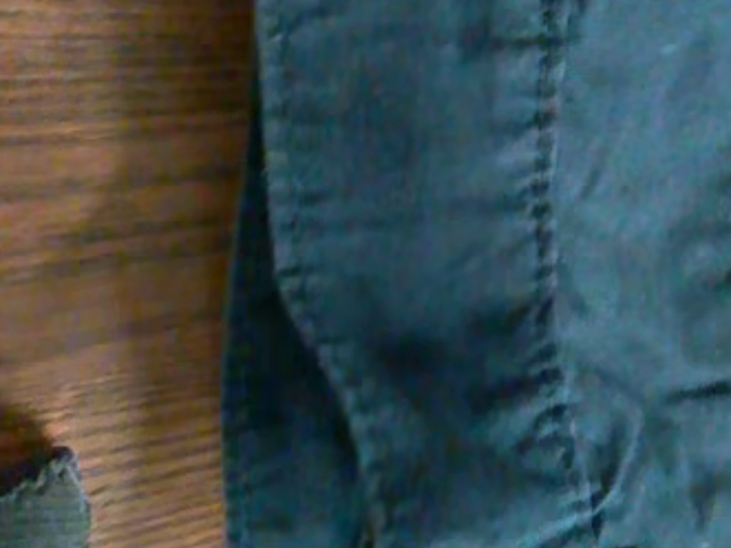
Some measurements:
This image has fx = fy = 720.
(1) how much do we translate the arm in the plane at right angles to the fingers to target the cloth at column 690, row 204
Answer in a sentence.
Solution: Move the gripper 0.048 m right and 0.019 m up.
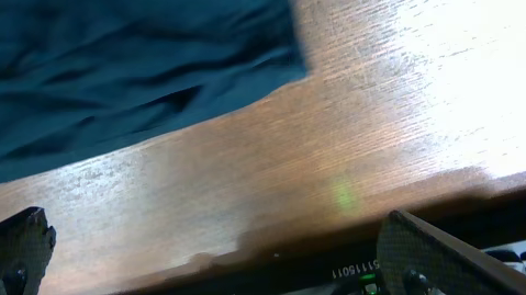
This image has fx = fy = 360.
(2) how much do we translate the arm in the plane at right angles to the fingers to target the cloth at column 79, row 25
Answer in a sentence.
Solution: Move the gripper 0.065 m left and 0.031 m up.
